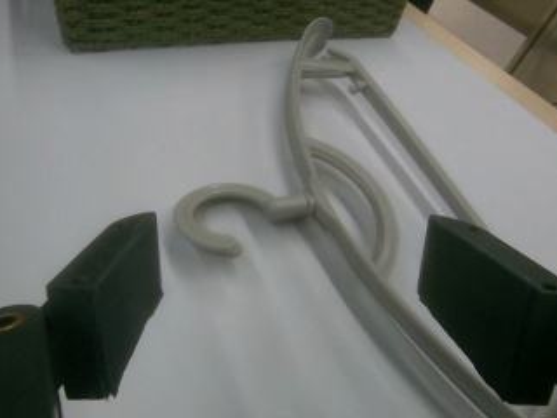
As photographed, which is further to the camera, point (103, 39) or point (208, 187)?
point (103, 39)

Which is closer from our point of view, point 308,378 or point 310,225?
point 308,378

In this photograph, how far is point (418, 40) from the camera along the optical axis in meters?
0.489

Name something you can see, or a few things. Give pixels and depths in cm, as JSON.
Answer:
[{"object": "hook", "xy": [185, 216], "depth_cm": 22.7}]

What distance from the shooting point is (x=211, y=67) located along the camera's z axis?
35.9cm

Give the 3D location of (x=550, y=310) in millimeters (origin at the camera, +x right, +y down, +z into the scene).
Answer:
(49, 18, 71)

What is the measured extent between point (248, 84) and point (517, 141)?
0.856 feet

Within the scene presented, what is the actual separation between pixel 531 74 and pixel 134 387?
6.254 feet

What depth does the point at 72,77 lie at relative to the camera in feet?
1.017

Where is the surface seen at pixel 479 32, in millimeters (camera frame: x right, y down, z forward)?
(943, -832, 1830)

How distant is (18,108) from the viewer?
10.80 inches

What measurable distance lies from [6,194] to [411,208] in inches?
10.66

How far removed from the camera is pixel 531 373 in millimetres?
74

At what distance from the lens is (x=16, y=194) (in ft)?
0.734

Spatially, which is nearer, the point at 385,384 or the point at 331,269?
the point at 385,384

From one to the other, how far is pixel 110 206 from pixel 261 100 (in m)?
0.169

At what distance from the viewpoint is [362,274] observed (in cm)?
22.2

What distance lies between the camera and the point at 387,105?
0.331m
